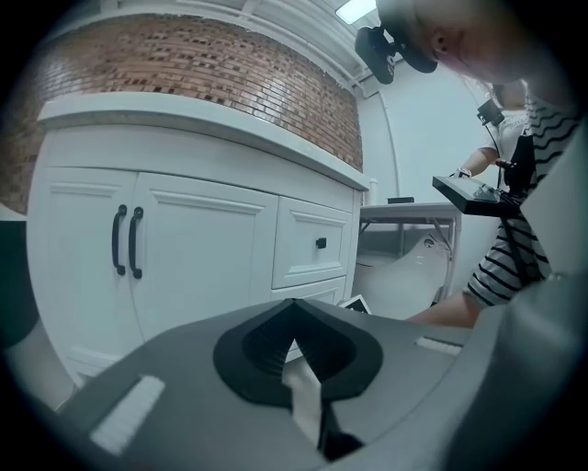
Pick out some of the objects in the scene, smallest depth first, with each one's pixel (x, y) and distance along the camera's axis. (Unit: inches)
1. white cabinet: [205, 249]; 9.3 in
2. white cabinet: [313, 240]; 14.9 in

